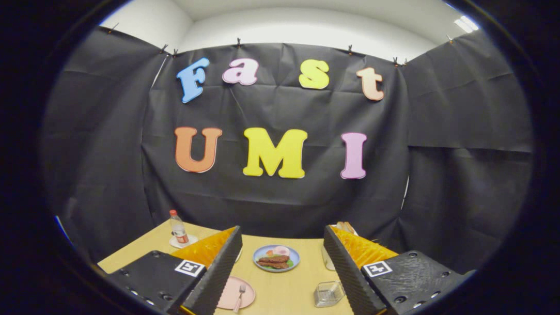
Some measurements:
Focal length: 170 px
Measure the small bottle at (177, 228) to the blue plate at (277, 258), straight line. Report lengths in millimetres. Number only.

456

Can you estimate how far pixel (235, 49) is from pixel (256, 153) (millimetres)? Number only.

902

Distance of pixel (397, 85) relative to pixel (357, 122) (millimetres)? Number only.

477

